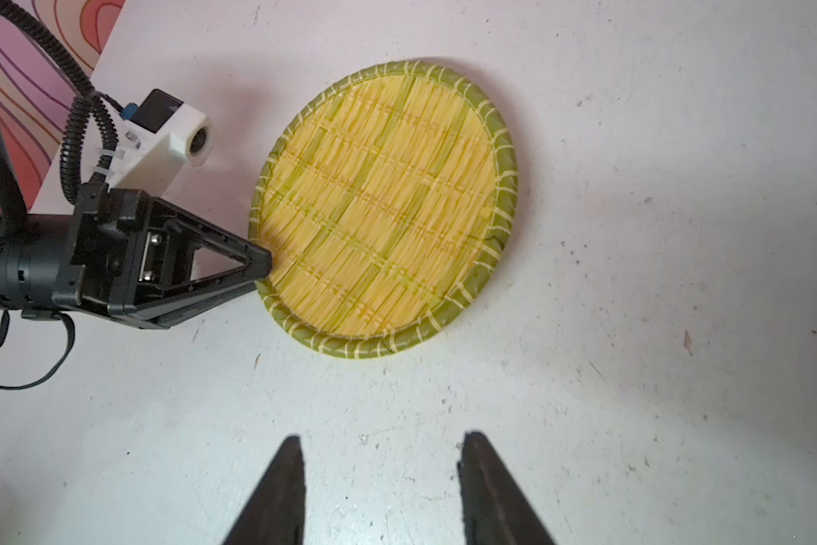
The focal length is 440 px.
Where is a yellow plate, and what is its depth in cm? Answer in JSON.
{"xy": [381, 217], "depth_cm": 28.5}
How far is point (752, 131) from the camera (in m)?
0.205
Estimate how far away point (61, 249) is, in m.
0.244
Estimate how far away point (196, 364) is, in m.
0.331
